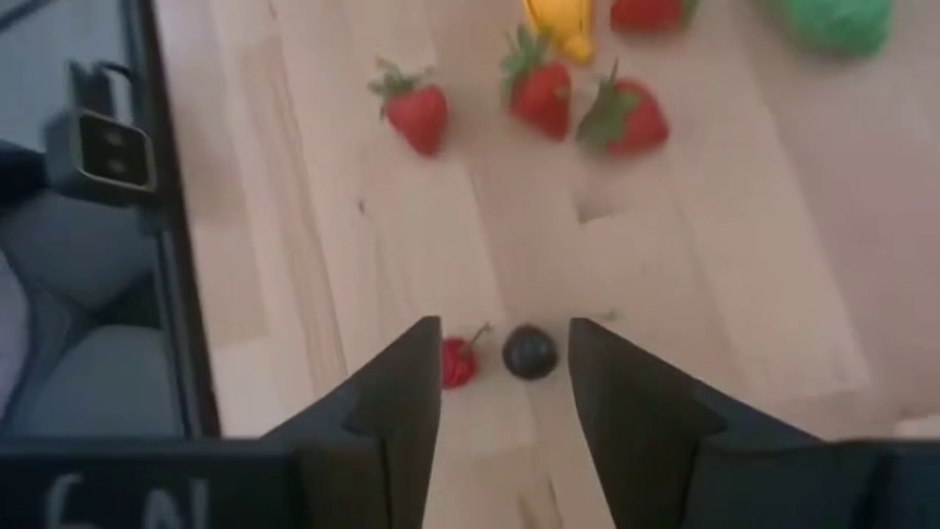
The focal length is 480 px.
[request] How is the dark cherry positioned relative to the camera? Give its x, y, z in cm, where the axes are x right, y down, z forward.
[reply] [2.9, 4.0, 21.8]
